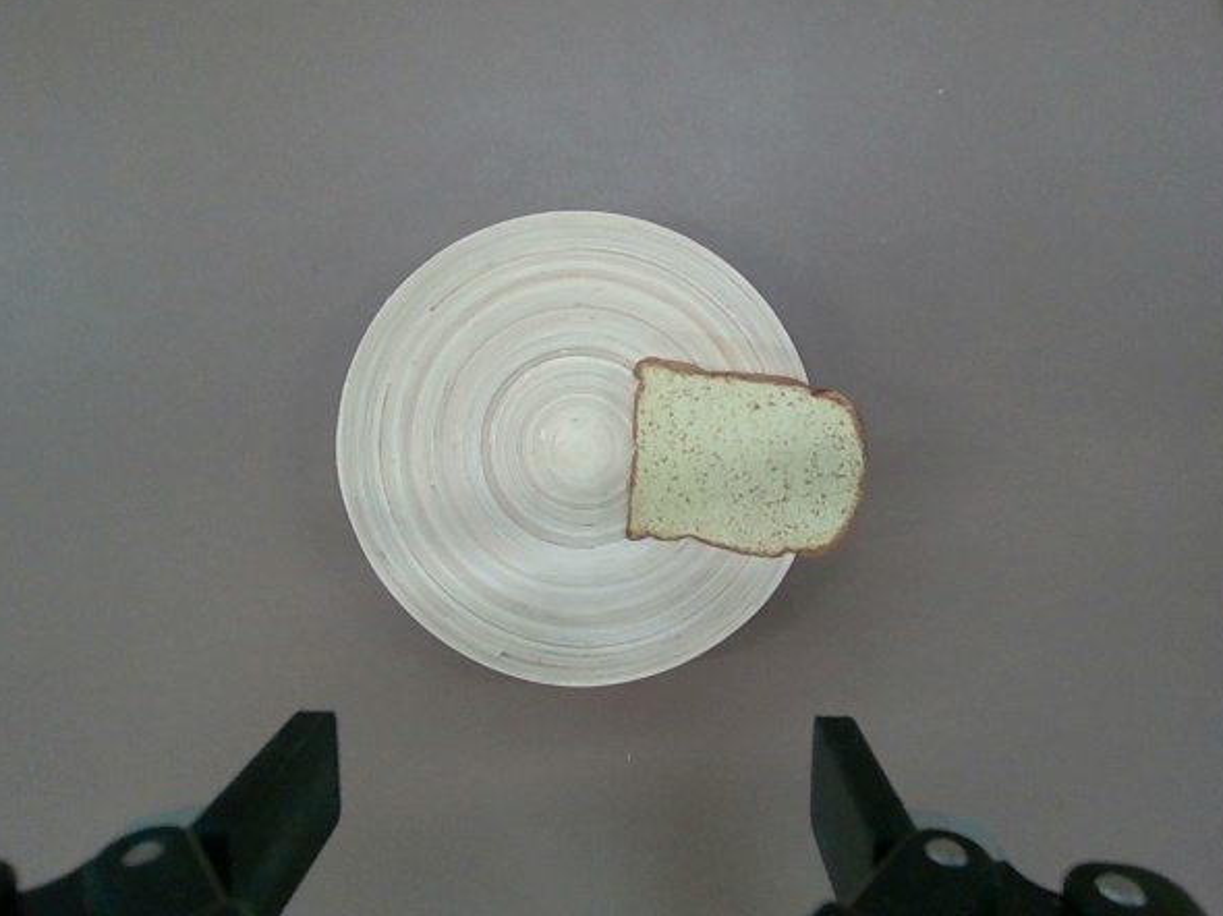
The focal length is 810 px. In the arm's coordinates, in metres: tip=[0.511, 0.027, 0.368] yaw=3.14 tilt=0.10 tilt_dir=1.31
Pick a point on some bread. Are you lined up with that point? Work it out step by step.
Bread: at (745, 459)
Where the gripper would land: (629, 417)
Gap right in the picture ≈ 0.070 m
Gap up in the picture ≈ -0.019 m
Picture right, in the arm's axes = (cos(yaw), sin(yaw)) = (cos(3.14), sin(3.14)) = (-1.000, 0.002)
Picture up, in the arm's axes = (-sin(yaw), cos(yaw)) = (-0.002, -1.000)
Move = gap right × picture right + gap up × picture up = 0.070 × (-1.000, 0.002) + (-0.019) × (-0.002, -1.000) = (-0.070, 0.019) m
New position = tip + move = (0.511, 0.027) + (-0.070, 0.019) = (0.441, 0.046) m
Length of the move = √((-0.070)² + 0.019²) = 0.073 m
Lined up (within 0.02 m)? 0.073 ≥ 0.02, so no
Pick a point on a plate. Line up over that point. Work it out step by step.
Plate: at (488, 392)
Where the gripper would land: (629, 417)
Gap right in the picture ≈ -0.091 m
Gap up in the picture ≈ 0.019 m
Picture right, in the arm's axes = (cos(yaw), sin(yaw)) = (cos(3.14), sin(3.14)) = (-1.000, 0.002)
Picture up, in the arm's axes = (-sin(yaw), cos(yaw)) = (-0.002, -1.000)
Move = gap right × picture right + gap up × picture up = -0.091 × (-1.000, 0.002) + 0.019 × (-0.002, -1.000) = (0.091, -0.019) m
New position = tip + move = (0.511, 0.027) + (0.091, -0.019) = (0.602, 0.008) m
Length of the move = √(0.091² + (-0.019)²) = 0.093 m
Lined up before the move (within 0.02 m)? 0.093 ≥ 0.02, so no
